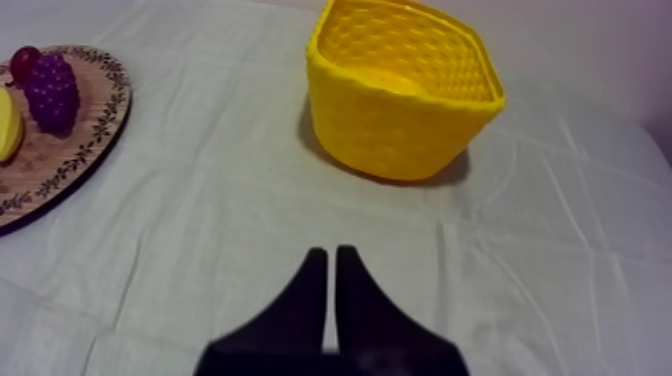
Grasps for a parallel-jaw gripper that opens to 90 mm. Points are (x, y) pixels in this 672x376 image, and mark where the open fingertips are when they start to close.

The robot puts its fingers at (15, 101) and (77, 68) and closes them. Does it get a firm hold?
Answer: Yes

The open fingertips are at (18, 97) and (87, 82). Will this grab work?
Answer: Yes

